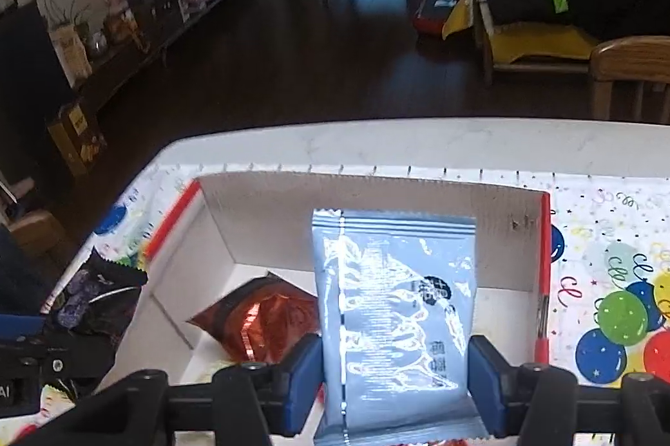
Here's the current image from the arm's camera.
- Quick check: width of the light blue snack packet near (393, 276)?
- About 46 mm.
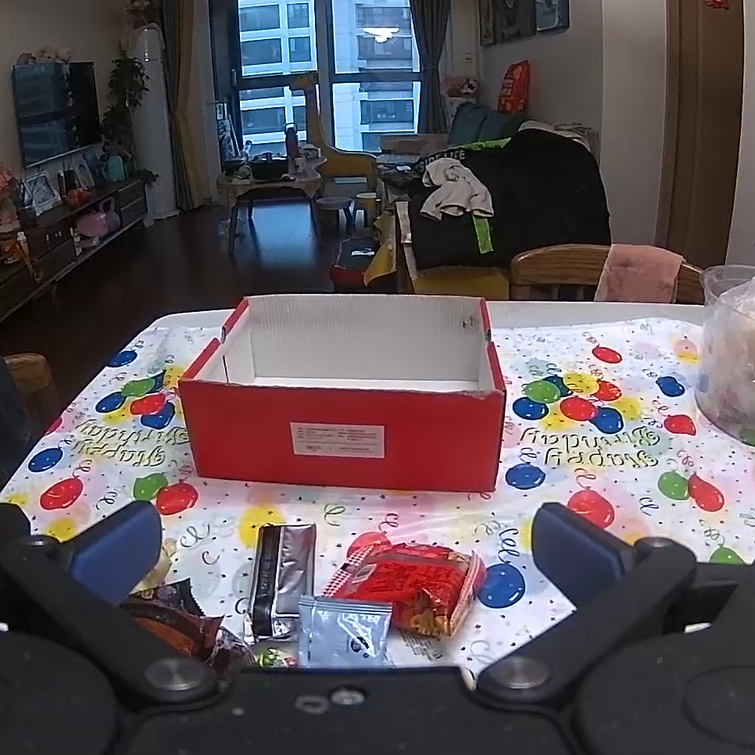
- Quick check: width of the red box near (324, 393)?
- About 278 mm.
